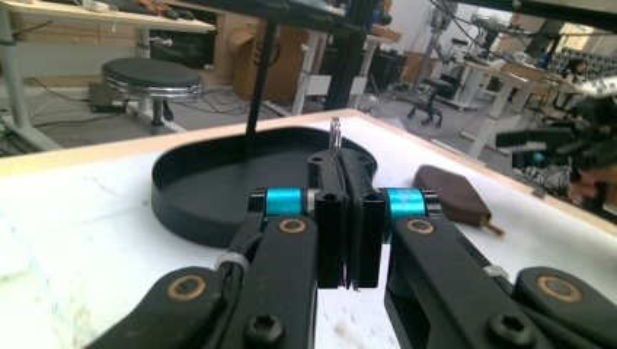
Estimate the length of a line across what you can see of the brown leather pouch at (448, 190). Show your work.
Actual size ≈ 12.0 cm
Endpoints: (423, 166), (489, 229)
Apparent size = √((489 − 423)² + (229 − 166)²) = 91 px
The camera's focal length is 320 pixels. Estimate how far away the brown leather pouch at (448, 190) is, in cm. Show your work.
Depth = focal length × actual size / apparent size = 320 × 12.0 / 91 = 42.2 cm
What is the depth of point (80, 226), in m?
0.248
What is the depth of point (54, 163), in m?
0.312
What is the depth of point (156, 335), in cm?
4.6
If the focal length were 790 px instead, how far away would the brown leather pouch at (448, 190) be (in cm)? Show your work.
Depth = focal length × actual size / apparent size = 790 × 12.0 / 91 = 104.2 cm
